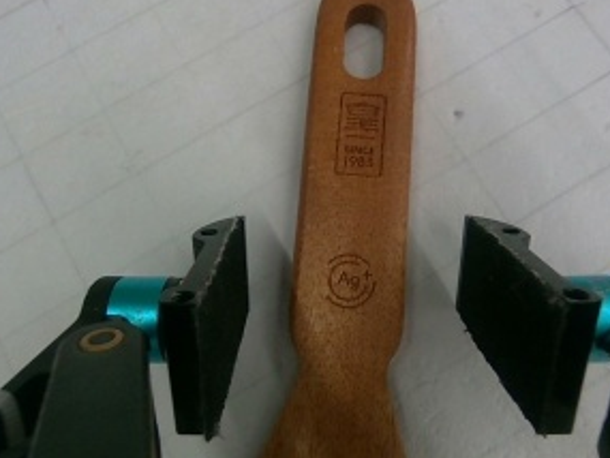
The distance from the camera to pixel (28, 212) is 116 mm.
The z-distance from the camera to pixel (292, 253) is 112 mm.
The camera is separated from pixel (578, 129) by 115 mm.
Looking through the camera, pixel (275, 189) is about 115 mm away.
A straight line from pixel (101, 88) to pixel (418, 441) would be 117 mm long.
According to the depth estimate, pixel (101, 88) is 121 mm from the camera.
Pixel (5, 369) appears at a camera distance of 110 mm.
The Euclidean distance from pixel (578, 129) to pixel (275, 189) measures 77 mm.
